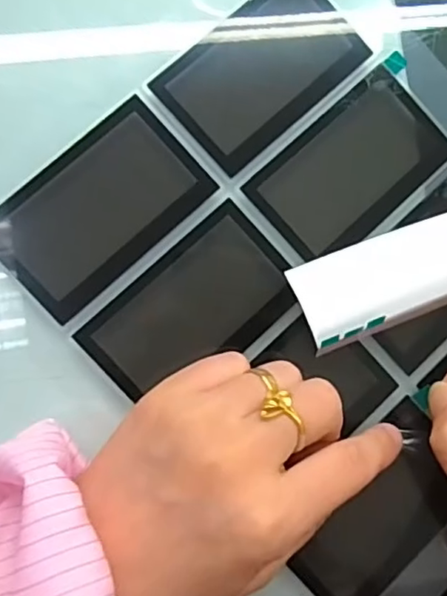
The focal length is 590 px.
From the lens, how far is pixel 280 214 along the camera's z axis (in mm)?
250

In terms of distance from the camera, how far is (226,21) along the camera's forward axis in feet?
0.803

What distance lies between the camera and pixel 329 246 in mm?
250

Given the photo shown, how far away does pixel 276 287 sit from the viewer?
24.7 cm

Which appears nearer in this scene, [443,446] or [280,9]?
[443,446]

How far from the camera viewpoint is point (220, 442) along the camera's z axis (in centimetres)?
20.0

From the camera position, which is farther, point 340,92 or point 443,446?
point 340,92

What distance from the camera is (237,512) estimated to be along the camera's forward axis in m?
0.190

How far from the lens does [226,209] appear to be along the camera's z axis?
0.248 meters

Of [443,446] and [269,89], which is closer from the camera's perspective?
[443,446]

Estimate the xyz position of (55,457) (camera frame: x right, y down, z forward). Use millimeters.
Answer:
(-53, 51, 204)

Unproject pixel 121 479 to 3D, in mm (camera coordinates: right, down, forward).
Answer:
(-34, 61, 212)

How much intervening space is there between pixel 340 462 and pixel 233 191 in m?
0.116

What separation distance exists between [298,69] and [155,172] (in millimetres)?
76

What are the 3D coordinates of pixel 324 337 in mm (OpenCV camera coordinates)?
(40, 15, 230)

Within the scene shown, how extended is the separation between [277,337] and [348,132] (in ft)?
0.310

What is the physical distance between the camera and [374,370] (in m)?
0.252

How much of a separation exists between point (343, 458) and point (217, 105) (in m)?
0.151

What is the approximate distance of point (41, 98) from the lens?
24.8cm

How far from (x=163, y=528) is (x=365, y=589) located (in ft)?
0.354

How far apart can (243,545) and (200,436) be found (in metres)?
0.036
